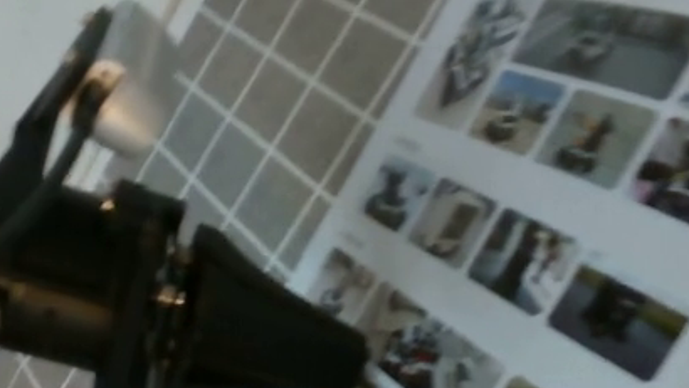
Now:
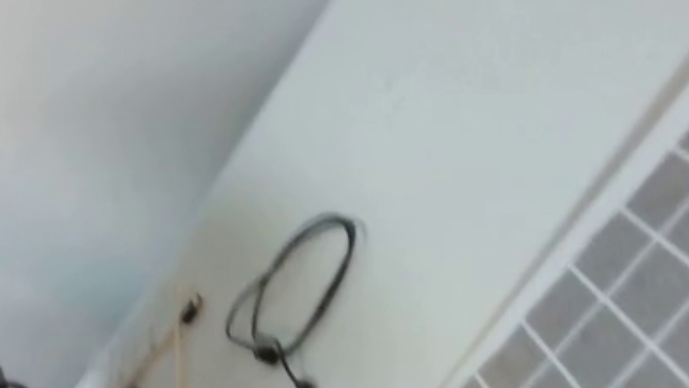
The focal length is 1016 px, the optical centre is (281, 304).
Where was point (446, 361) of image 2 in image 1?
hidden
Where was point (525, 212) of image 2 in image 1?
hidden
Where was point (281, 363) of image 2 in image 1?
out of view
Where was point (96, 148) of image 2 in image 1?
out of view
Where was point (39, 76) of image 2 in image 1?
out of view
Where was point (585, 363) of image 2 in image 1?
hidden
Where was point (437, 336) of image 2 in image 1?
hidden
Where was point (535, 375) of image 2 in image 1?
hidden
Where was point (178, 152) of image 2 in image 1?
out of view
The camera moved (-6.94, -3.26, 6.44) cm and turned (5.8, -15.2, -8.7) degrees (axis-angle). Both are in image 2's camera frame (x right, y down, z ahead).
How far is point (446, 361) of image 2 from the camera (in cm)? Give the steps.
Match in image 1: hidden, so can't triangulate
Depth by eye: about 61.0 cm
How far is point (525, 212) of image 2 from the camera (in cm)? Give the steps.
Match in image 1: hidden, so can't triangulate
Depth by eye: about 60.8 cm
